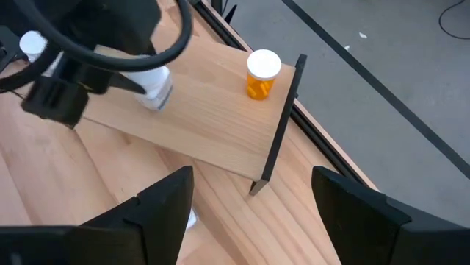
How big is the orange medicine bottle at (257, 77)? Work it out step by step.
Physical size ≈ 7.3 cm
Opposite edges: (249, 96), (270, 51)
Size in the image = √((270 − 249)² + (96 − 51)²) = 50 px
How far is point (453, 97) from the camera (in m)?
1.56
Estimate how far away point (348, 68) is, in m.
1.60
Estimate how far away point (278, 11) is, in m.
1.75
